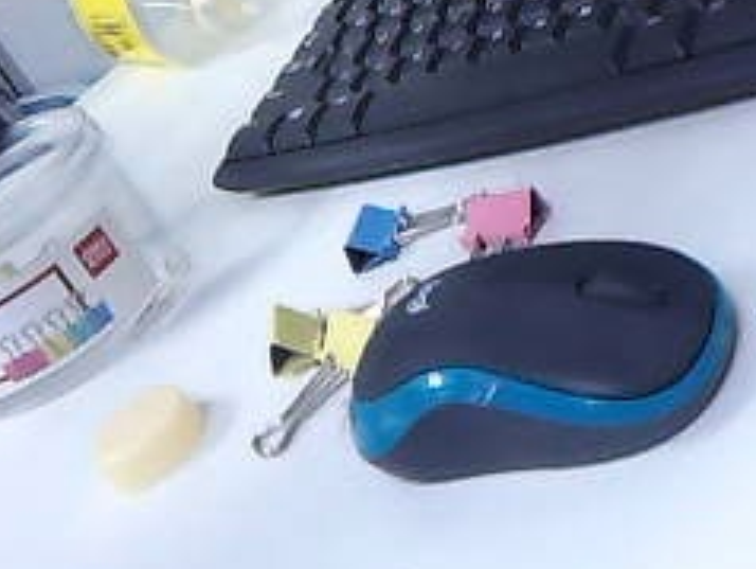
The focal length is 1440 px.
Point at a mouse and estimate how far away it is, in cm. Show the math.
Position in the image: (544, 357)
Endpoints: (355, 378), (734, 334)
Span in pixels = sqrt((734 - 355)^2 + (378 - 334)^2) = 382 px
Actual span ≈ 9.1 cm
Distance = focal length * actual span / span in pixels = 1440 * 9.1 / 382 = 34.3 cm
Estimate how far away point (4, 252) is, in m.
0.487
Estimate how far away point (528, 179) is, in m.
0.464
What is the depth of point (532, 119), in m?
0.472
